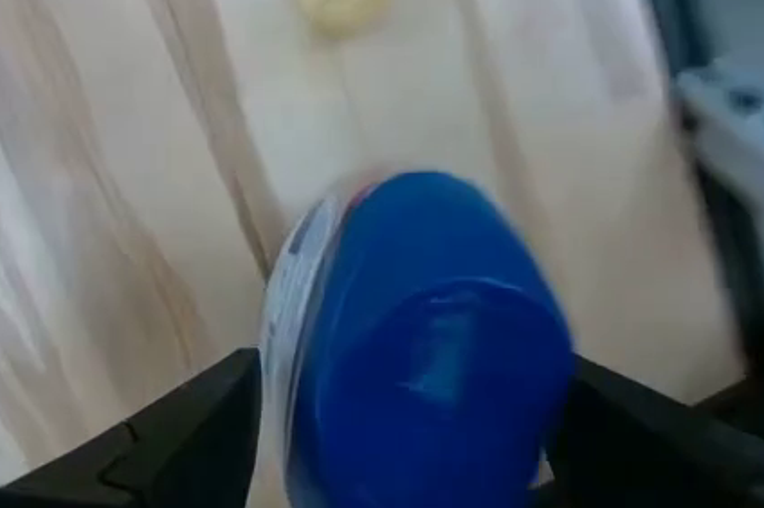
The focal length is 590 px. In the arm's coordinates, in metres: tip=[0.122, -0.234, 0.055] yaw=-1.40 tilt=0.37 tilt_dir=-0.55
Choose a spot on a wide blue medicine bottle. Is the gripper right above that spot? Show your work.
Wide blue medicine bottle: at (418, 366)
Going straight down, the gripper lands at: (396, 374)
Gap right in the picture: about -0.007 m (measured in the arm's xy plane; from this camera angle, the point appears right of the landing spot)
Gap up in the picture: about 0.008 m
Picture right, in the arm's axes = (cos(yaw), sin(yaw)) = (cos(-1.40), sin(-1.40)) = (0.170, -0.985)
Picture up, in the arm's axes = (-sin(yaw), cos(yaw)) = (0.985, 0.170)
Move = gap right * picture right + gap up * picture up = -0.007 * (0.170, -0.985) + 0.008 * (0.985, 0.170) = (0.007, 0.008) m
Goal = tip + move = (0.122, -0.234) + (0.007, 0.008) = (0.129, -0.226) m
Length of the move = sqrt(0.007^2 + 0.008^2) = 0.011 m
Lined up (within 0.02 m)? 0.011 < 0.02, so yes
